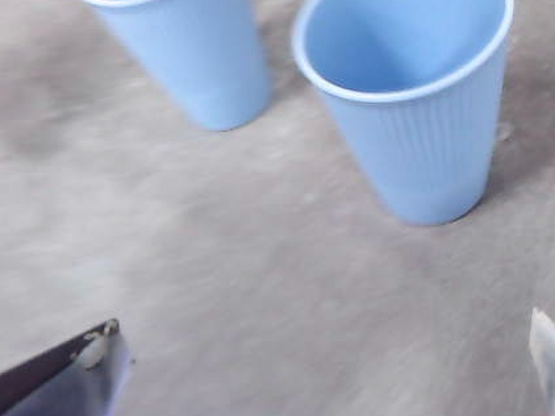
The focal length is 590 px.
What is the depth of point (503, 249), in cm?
28.0
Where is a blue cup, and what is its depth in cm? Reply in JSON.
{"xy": [399, 40], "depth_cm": 27.5}
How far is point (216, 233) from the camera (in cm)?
33.1
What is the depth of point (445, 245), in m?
0.290
